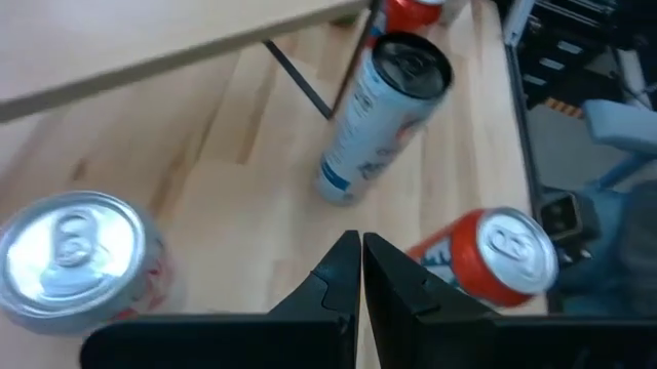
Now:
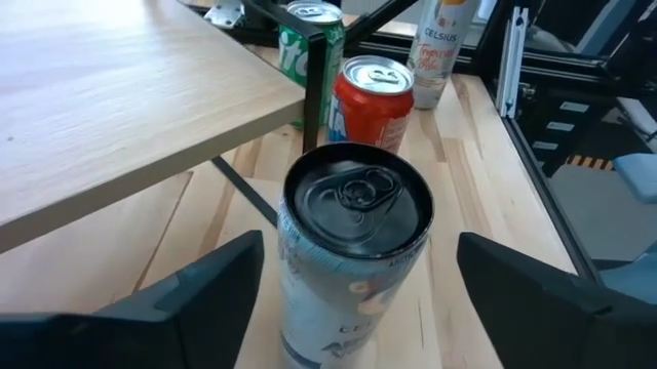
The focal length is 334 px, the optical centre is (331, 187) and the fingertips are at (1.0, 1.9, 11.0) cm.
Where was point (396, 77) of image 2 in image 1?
out of view
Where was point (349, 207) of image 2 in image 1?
[406, 70]
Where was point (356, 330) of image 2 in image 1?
[386, 155]
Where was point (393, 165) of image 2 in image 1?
[432, 52]
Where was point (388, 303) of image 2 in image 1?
[410, 137]
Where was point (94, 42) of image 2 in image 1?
out of view
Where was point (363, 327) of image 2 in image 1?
[391, 154]
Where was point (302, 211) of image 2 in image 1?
[380, 68]
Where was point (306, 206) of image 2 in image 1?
[382, 65]
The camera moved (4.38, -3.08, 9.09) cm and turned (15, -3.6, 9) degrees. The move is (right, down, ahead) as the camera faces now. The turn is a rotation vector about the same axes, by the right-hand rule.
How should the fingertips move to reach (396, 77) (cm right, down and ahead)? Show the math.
Match in image 1: out of view, so can't triangulate
Depth ≈ 25.0 cm
Right of the camera = (x − centre x) × depth / focal length = (396 − 331) × 25.0 / 334 = 4.9 cm
Down from the camera = (y − centre y) × depth / focal length = (77 − 187) × 25.0 / 334 = -8.2 cm
From the fingertips = (right, down, depth) − fingertips = (4.9, -8.2, 25.0) − (1.0, 1.9, 11.0) = (3.9, -10.1, 14.0) cm
Would the fingertips close on that exact spot? no
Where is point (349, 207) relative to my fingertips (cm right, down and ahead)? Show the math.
Match in image 1: (406, 70)
Lens distortion: small
Corrected for the turn = (406, 70) rotated by (-15, 3.6, -9) degrees = (412, 149)
Disparity in x = 412 − 349 = 63 px
Pixels from centre = 412 − 331 = 81 px
Depth = (focal length × move right − pixels from centre × move ahead) / disparity = (334 × 4.38 − 81 × 9.09) / 63 = (1462.92 − 736.29) / 63 = 726.63 / 63 = 11.5 cm
Right of the camera = (x − centre x) × depth / focal length = (349 − 331) × 11.5 / 334 = 0.6 cm
Down from the camera = (y − centre y) × depth / focal length = (207 − 187) × 11.5 / 334 = 0.7 cm
From the fingertips = (right, down, depth) − fingertips = (0.6, 0.7, 11.5) − (1.0, 1.9, 11.0) = (-0.4, -1.2, 0.5) cm
Would the fingertips close on that exact spot? maybe
